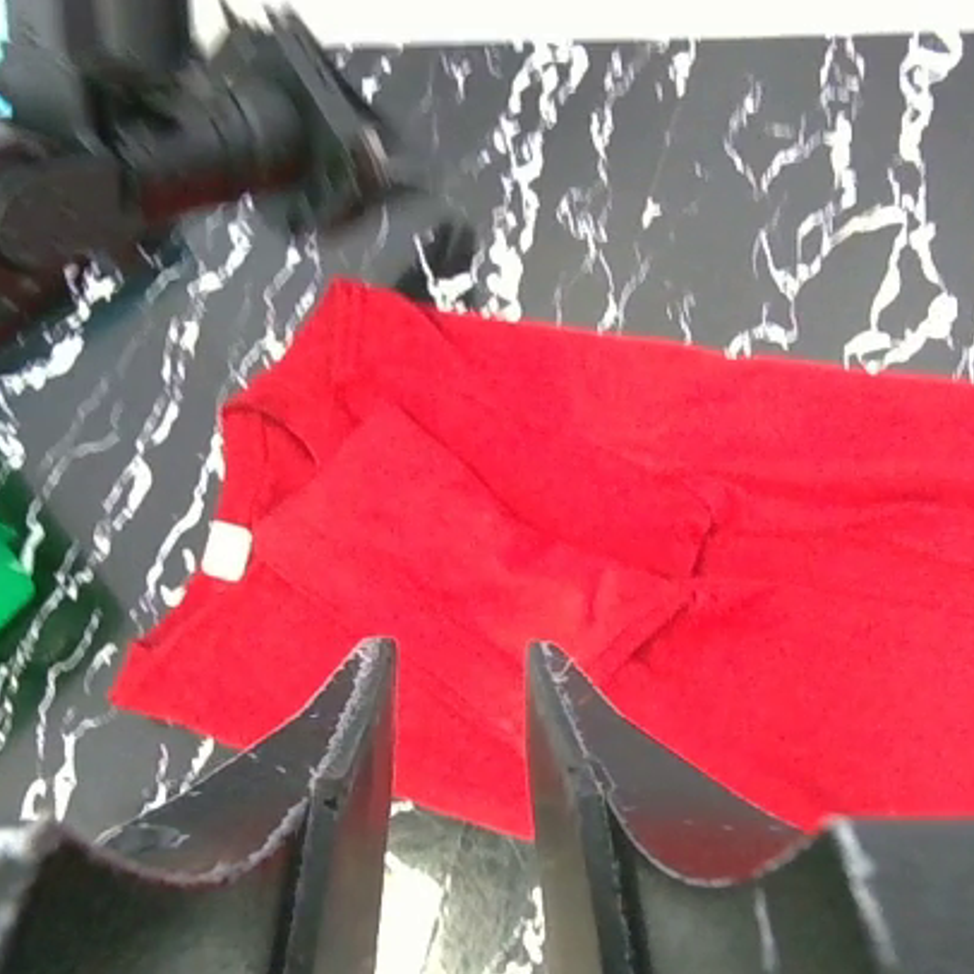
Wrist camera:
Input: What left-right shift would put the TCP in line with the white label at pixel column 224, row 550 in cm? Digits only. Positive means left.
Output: 12.6
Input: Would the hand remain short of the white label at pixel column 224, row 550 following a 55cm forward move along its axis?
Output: no
